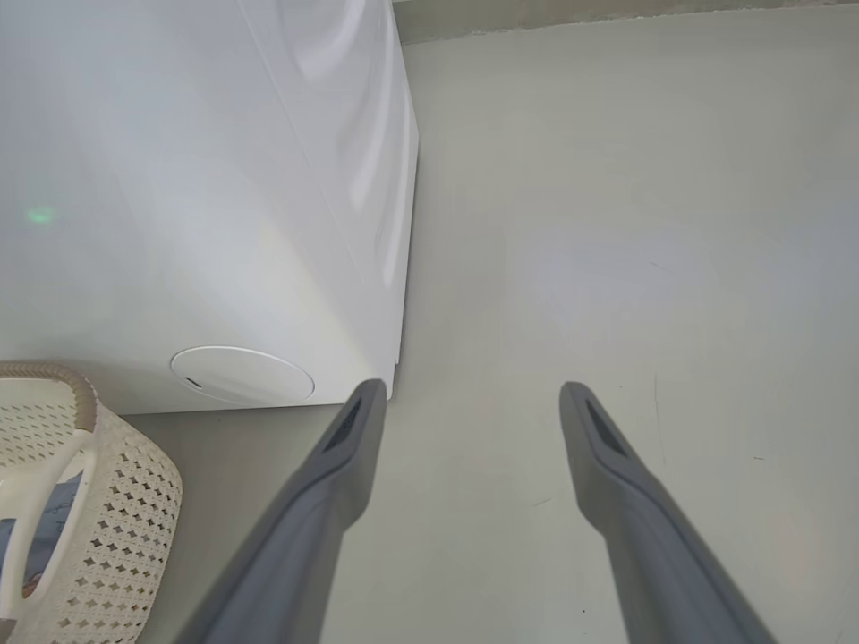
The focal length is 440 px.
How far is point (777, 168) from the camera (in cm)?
51.1
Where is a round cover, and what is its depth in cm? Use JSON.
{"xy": [242, 375], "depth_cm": 34.8}
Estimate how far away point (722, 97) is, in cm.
59.8
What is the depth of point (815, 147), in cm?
52.3
